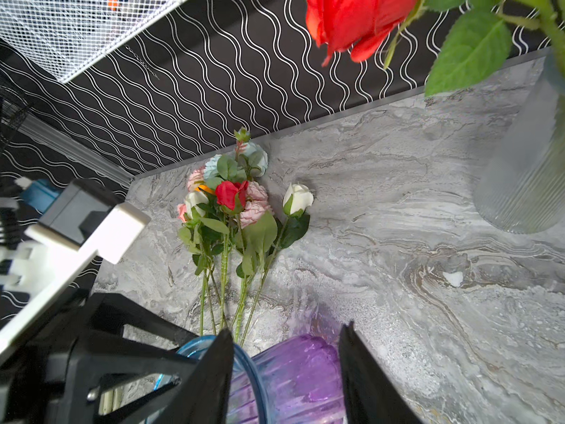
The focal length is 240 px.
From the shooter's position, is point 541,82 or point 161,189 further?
point 161,189

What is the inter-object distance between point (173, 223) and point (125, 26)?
0.402 meters

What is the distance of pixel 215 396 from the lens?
0.073 m

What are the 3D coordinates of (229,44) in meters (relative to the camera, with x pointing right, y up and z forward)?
(-0.097, 0.286, 0.426)

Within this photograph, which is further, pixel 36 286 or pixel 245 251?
pixel 245 251

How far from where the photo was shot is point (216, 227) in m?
0.420

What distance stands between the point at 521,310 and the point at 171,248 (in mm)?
605

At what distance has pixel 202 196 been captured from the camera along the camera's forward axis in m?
0.449

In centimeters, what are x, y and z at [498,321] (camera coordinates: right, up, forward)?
(24.5, -11.5, 26.9)

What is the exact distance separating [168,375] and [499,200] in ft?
1.191

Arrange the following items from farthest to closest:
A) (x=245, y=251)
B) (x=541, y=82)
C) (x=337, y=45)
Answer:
(x=245, y=251), (x=541, y=82), (x=337, y=45)

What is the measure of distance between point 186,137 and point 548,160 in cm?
67.9

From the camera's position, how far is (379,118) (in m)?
0.442

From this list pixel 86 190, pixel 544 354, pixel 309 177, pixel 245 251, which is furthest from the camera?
pixel 309 177

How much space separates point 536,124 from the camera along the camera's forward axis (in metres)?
0.195

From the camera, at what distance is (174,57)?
1.497 ft

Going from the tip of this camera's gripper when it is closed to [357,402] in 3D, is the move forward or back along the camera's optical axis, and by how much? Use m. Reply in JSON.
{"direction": "back", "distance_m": 0.018}

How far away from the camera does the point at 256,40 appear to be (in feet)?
1.360

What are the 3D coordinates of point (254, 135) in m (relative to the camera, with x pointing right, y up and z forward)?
(-0.072, 0.187, 0.610)

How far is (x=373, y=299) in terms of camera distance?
13.13 inches

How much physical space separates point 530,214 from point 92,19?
1.769 feet

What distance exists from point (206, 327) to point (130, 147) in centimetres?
54.5

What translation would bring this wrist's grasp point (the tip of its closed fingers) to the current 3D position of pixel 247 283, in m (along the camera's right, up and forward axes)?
(-0.062, -0.069, 0.324)

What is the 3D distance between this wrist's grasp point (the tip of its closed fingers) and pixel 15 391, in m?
0.130

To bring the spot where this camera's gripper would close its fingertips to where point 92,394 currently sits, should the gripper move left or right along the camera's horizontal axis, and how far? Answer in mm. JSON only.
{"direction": "left", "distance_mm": 105}

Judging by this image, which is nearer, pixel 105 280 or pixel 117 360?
pixel 117 360

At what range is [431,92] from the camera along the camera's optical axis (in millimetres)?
130
